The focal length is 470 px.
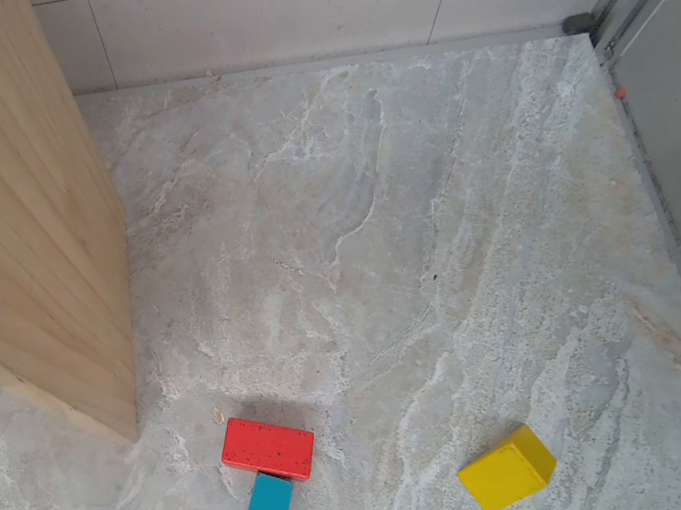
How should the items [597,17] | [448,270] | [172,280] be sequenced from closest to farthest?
[172,280] < [448,270] < [597,17]

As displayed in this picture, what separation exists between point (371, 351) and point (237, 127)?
0.228 metres

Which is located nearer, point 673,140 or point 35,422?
point 35,422

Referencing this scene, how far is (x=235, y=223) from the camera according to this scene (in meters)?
0.401

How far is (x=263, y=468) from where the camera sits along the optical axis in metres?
0.292

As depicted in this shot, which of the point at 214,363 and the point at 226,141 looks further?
the point at 226,141

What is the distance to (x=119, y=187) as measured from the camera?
40.4cm

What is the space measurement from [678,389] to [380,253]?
0.213 meters

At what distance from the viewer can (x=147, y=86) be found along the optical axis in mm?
461

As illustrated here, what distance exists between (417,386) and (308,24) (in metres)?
0.326

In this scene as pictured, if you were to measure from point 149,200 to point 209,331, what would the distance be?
0.131 meters

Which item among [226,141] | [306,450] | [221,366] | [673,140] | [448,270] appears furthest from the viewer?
[673,140]

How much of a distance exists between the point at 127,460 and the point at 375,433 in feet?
0.594

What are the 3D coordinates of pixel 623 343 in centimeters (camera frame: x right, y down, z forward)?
(19.1, 6.3, 39.4)

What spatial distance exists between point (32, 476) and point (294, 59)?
0.429 m

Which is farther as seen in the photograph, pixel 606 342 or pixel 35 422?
pixel 606 342

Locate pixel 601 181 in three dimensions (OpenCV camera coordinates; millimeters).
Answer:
(195, -49, 455)

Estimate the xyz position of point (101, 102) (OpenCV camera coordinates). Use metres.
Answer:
(-0.236, -0.142, 0.446)

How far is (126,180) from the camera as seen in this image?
0.408m

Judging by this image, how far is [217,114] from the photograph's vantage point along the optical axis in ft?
1.480

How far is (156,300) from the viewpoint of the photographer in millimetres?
361

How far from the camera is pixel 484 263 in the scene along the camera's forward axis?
1.347ft

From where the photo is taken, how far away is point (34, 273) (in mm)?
187
